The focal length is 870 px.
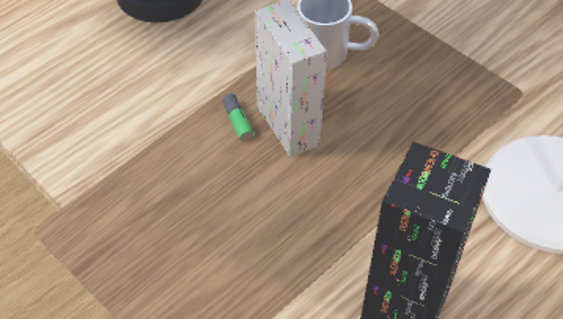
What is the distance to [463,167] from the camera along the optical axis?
750 millimetres

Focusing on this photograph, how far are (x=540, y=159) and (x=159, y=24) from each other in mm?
519

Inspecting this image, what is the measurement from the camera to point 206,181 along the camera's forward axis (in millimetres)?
1012

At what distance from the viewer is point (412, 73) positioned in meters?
1.12

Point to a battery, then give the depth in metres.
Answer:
(238, 118), 1.047 metres

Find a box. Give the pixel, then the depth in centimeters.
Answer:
[420, 242], 74.8 centimeters

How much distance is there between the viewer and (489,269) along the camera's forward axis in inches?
37.22

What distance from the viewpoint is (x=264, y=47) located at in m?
0.97

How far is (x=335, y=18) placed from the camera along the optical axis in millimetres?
1129

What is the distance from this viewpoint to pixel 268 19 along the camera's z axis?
3.108ft

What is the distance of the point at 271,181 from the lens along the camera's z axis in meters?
1.01

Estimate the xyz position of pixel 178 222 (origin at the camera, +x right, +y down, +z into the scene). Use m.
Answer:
(-0.117, 0.071, 0.976)

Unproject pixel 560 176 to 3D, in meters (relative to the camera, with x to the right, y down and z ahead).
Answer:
(0.304, 0.020, 0.975)
